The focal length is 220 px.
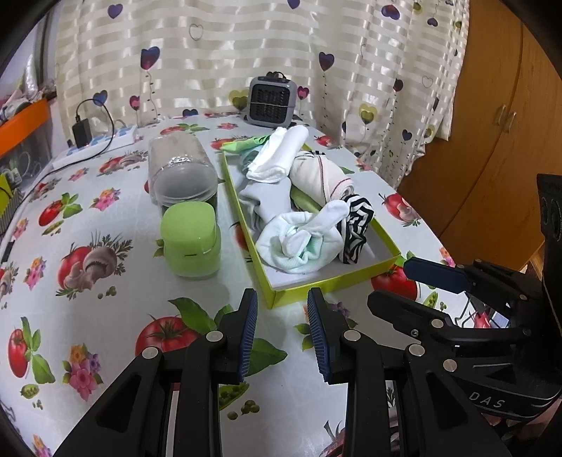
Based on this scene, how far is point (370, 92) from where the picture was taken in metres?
0.56

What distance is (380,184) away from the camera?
369 millimetres

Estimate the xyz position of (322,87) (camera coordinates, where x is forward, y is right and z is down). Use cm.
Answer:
(54.5, 13.3, -47.2)

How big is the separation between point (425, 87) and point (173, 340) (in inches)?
39.32

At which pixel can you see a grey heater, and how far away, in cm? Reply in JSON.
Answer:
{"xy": [270, 102], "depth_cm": 44.9}

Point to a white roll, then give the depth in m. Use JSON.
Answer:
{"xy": [278, 155], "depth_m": 0.212}

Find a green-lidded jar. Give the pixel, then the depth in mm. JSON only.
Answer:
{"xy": [191, 243], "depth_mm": 157}

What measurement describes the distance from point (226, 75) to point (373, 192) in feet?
1.64

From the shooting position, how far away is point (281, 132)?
0.24 metres

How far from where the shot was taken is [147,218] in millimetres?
240

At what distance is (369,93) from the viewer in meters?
0.56

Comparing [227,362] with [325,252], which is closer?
[227,362]

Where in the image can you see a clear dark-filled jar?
[184,176]

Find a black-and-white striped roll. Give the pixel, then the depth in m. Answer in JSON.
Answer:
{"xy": [358, 225], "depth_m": 0.221}

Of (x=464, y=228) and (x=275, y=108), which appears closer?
(x=275, y=108)

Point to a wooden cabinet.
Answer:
(492, 141)

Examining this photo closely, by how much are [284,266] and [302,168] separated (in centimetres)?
10.7

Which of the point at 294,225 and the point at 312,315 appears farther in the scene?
the point at 294,225

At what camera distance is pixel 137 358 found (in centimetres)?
5.9

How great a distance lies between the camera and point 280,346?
0.17 m

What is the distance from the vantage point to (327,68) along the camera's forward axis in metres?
0.49

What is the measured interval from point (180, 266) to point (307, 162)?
0.539ft

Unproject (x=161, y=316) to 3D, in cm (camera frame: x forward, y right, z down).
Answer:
(16.5, -10.8, 7.0)
